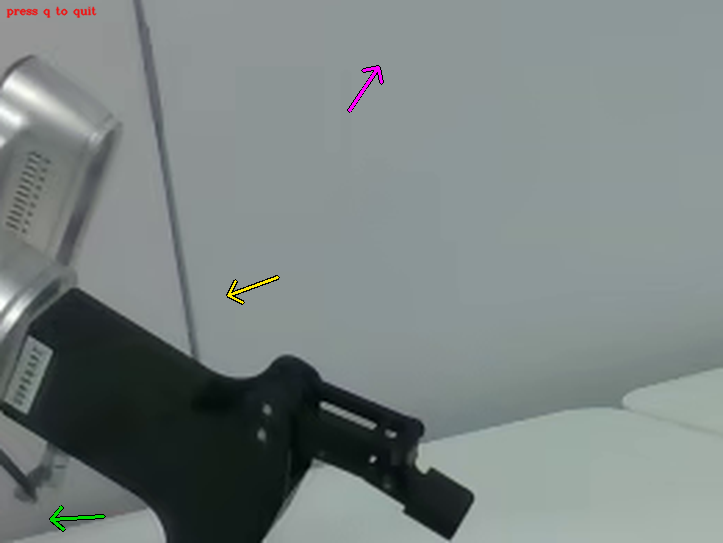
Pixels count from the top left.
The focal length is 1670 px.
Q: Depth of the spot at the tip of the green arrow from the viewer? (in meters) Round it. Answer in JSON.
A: {"estimate_m": 0.87}
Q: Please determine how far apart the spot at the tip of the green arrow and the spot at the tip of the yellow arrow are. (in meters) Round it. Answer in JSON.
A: {"estimate_m": 0.15}
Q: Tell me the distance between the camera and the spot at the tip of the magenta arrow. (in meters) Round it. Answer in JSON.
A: {"estimate_m": 0.91}
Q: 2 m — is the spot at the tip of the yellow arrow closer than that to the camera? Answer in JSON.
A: {"estimate": true}
